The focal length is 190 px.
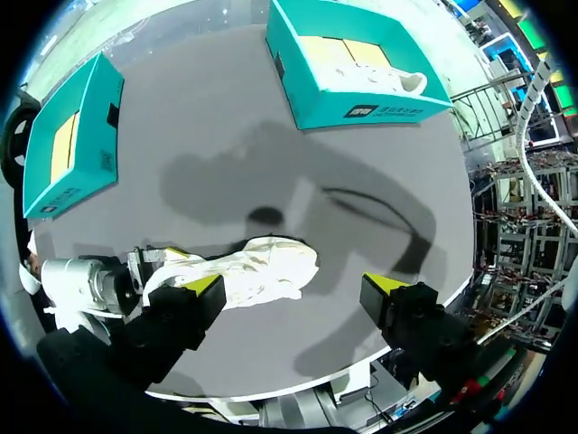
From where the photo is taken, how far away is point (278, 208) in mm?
343

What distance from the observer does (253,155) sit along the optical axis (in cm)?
33.5

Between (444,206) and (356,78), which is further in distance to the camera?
(444,206)

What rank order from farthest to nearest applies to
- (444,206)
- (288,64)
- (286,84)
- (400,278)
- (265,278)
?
(444,206)
(400,278)
(286,84)
(288,64)
(265,278)

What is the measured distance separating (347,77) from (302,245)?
1.036 ft

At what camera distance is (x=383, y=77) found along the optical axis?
0.916 ft

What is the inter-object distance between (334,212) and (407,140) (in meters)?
0.29

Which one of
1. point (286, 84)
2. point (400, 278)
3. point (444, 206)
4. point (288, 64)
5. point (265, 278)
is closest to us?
point (265, 278)

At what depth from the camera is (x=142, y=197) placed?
0.29m

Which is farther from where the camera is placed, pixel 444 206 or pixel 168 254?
pixel 444 206

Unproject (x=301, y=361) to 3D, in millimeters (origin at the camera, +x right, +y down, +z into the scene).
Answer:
(19, 364, 350)

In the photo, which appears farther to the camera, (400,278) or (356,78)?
(400,278)

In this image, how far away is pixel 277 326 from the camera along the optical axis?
34.0 cm

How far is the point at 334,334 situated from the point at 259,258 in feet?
0.92

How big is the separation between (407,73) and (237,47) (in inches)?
15.90

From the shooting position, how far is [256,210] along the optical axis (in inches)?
13.20

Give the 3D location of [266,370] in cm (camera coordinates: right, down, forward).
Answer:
(-6.3, 38.6, 33.2)

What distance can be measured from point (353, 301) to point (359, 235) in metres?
0.15

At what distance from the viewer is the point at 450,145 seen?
46.0 cm

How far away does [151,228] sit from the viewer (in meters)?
0.29

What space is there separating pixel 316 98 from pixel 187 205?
280 millimetres

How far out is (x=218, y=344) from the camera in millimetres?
312

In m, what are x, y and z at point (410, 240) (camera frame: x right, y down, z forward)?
(0.291, 0.079, 0.408)
